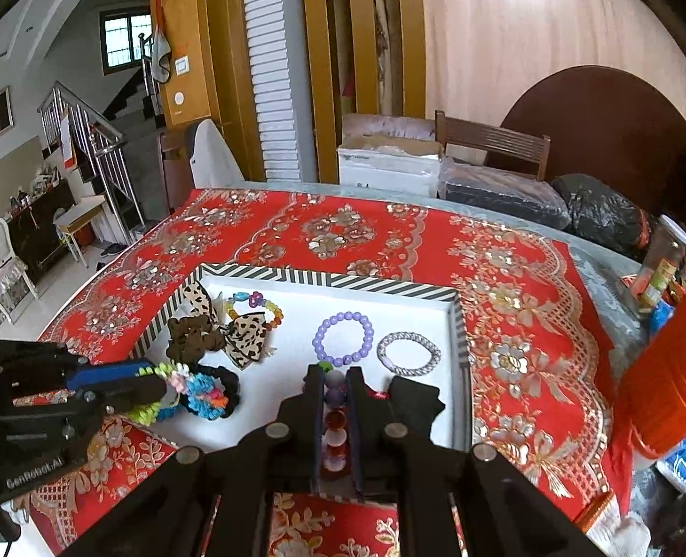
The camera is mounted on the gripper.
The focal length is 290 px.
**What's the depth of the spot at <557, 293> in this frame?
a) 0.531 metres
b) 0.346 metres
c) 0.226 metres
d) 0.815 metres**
b

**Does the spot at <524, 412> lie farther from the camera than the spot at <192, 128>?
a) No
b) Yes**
a

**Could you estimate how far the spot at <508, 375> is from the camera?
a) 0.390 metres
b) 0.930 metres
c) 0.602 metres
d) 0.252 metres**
d

